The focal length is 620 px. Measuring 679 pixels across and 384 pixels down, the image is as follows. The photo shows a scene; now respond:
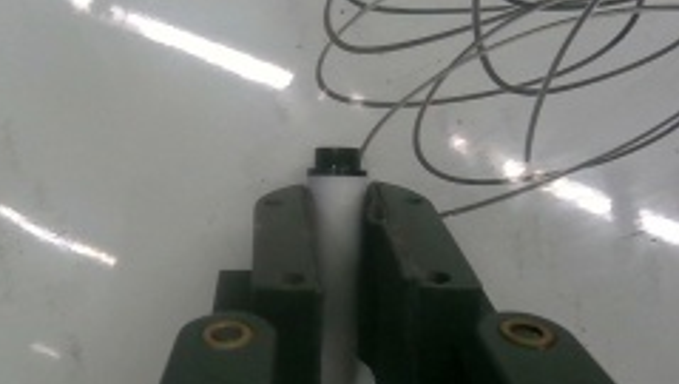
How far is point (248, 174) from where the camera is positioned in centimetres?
11.1

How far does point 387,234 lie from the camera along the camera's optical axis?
8.2cm

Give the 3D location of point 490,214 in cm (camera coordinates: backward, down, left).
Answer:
(-11.0, 0.4, -2.6)

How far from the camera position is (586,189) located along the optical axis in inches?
4.34

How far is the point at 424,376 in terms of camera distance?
73 mm

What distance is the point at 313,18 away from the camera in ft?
0.366

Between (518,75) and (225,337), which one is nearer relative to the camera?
(225,337)

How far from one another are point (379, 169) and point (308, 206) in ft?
0.063

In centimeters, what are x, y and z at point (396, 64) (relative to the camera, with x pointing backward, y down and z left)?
(-11.1, -2.3, -1.0)

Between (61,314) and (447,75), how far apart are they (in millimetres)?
83

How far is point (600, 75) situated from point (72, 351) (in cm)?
10.7

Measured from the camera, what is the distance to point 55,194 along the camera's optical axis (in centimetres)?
11.2

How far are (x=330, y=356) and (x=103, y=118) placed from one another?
0.200 feet

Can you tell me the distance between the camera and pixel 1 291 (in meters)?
0.112

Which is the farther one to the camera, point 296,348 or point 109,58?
point 109,58

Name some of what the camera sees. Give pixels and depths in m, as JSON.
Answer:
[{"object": "grey scribble", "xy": [563, 18], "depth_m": 0.111}]

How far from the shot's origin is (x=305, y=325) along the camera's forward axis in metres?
0.073
